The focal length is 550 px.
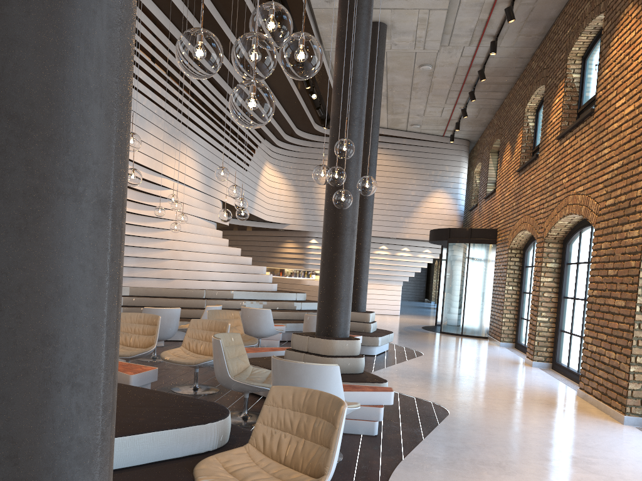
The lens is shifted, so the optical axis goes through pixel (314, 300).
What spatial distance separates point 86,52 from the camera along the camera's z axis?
692 mm

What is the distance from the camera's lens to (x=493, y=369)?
910 centimetres

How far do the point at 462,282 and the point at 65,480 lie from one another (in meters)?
14.1

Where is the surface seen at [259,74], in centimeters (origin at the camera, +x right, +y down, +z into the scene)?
(-20, -82, 202)

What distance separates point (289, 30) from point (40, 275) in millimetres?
1775

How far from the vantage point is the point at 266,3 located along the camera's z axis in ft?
6.83

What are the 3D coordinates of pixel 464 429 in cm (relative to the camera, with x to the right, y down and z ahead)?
(143, 123, 526)

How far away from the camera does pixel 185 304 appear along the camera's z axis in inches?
405

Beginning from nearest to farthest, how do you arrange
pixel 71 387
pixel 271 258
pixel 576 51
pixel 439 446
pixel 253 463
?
1. pixel 71 387
2. pixel 253 463
3. pixel 439 446
4. pixel 576 51
5. pixel 271 258

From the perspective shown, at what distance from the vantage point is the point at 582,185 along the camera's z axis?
7822 millimetres

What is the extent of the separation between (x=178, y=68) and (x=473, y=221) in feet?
37.1

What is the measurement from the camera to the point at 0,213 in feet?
2.08

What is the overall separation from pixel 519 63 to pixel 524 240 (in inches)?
149

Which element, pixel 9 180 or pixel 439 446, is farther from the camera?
pixel 439 446

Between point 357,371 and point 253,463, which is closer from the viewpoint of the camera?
point 253,463

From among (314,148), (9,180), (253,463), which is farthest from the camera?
(314,148)

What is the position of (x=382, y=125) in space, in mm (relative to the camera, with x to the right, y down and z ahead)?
(2151, -5518, 17444)

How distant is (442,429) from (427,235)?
1394 cm

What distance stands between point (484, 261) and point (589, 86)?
5.77 m

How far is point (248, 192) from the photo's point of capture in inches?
589

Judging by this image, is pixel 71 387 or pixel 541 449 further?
pixel 541 449

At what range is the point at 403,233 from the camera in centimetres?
1838

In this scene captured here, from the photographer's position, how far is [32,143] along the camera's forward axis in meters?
0.65
